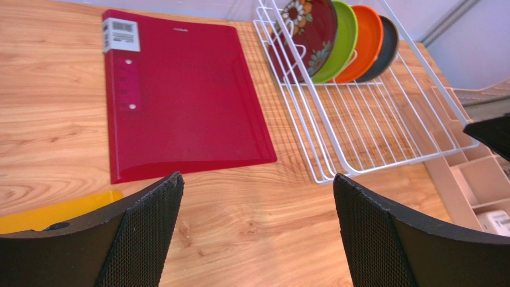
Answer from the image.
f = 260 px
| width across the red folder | 9.7 inches |
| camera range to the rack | 21.4 inches |
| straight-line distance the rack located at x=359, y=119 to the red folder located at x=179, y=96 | 14.3 inches |
